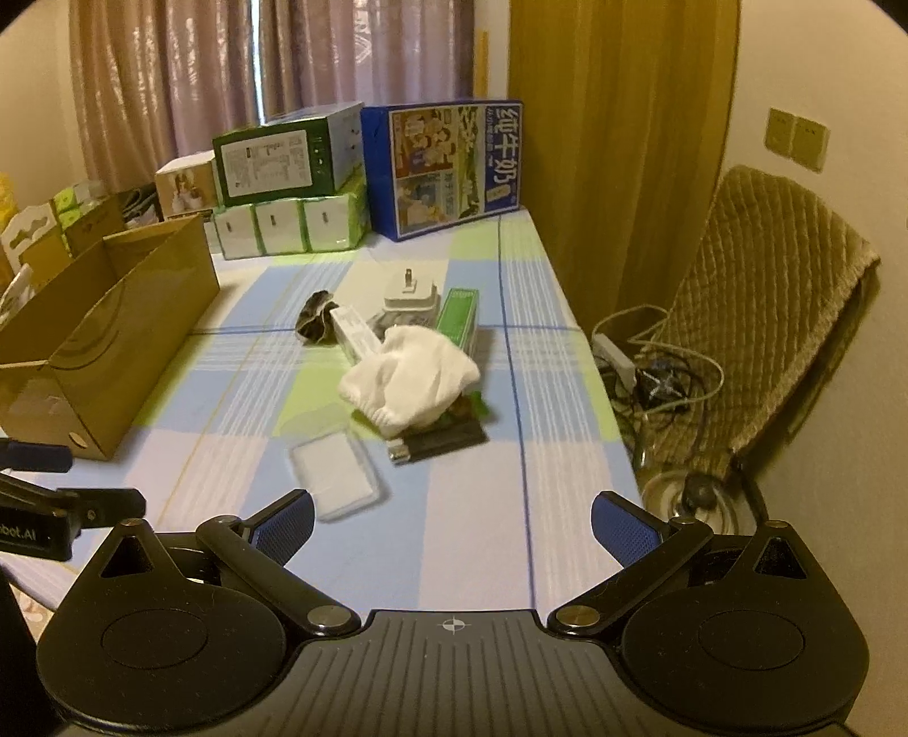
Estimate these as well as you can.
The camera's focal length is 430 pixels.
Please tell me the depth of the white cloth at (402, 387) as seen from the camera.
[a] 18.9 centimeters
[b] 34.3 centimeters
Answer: [b] 34.3 centimeters
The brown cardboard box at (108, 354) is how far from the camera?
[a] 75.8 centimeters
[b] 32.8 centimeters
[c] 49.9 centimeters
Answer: [b] 32.8 centimeters
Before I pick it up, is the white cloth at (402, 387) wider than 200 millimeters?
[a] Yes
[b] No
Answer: [b] No
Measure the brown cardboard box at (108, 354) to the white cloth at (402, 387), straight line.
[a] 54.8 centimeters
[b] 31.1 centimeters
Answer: [b] 31.1 centimeters
